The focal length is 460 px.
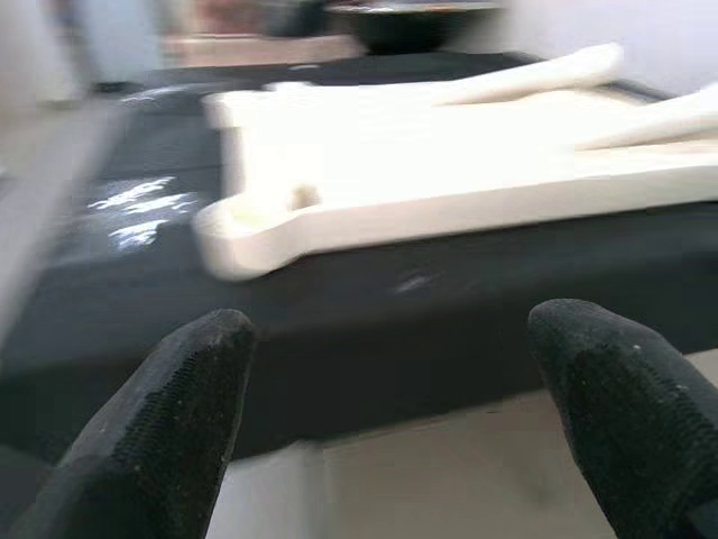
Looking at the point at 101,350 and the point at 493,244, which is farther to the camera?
the point at 493,244

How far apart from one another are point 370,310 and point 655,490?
0.21 m

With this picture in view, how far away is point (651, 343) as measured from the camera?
0.239 feet

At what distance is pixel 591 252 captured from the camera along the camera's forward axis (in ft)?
1.01

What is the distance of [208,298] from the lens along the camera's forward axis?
27.2cm

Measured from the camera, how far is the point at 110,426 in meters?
0.06

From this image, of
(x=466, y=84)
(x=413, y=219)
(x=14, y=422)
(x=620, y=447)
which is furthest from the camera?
(x=466, y=84)

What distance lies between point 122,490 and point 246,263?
226 millimetres

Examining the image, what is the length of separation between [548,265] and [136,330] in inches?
9.81

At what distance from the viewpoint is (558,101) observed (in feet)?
1.90

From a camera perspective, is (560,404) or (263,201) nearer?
(560,404)

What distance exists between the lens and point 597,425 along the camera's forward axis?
7.5 centimetres

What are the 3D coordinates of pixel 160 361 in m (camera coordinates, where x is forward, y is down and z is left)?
(0.073, 0.015, 0.033)

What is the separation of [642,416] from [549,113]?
55.4 cm

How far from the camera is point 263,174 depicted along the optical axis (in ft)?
1.27

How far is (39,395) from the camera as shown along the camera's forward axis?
0.23 meters

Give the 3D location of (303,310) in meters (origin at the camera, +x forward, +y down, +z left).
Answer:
(0.268, 0.024, 0.036)

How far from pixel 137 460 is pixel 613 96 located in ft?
2.27

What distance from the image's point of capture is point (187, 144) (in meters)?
0.48

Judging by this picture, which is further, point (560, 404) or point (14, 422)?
point (14, 422)

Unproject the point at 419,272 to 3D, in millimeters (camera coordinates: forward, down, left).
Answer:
(301, 2, -35)

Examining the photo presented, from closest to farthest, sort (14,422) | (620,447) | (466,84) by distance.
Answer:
(620,447) → (14,422) → (466,84)
